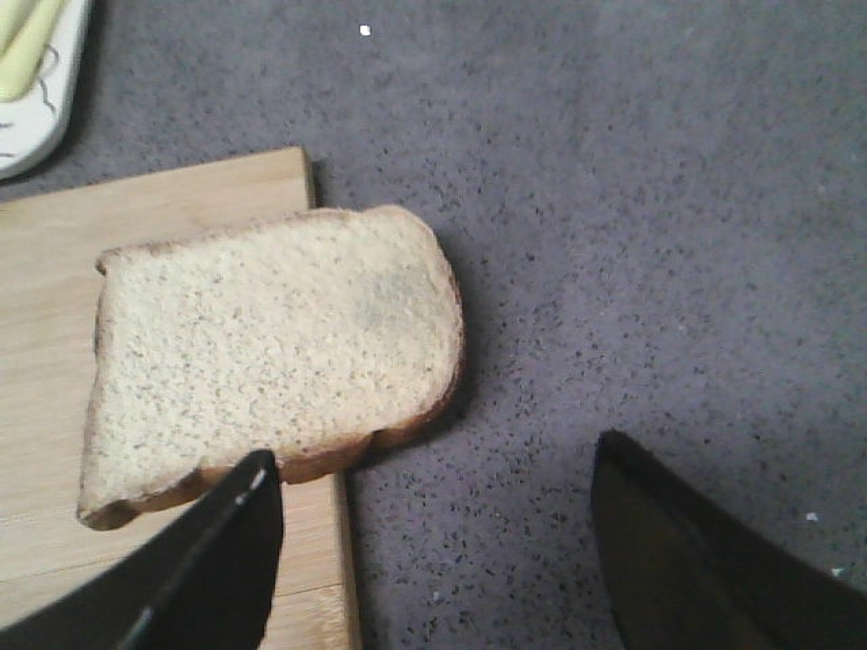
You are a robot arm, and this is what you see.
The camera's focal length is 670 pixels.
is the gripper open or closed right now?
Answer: It's open, with the two fingers spread apart.
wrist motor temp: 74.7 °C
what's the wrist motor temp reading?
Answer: The wrist motor temp reads 74.7 °C.
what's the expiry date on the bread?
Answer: can't tell from the photo
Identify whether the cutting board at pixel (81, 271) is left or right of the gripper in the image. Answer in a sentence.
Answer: In the photo, the cutting board at pixel (81, 271) is found to the left of the gripper.
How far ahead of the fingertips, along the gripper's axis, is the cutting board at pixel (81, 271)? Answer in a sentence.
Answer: Along the gripper's pointing direction, the cutting board at pixel (81, 271) lies ahead of the fingertips by 186 mm.
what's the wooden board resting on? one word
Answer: countertop
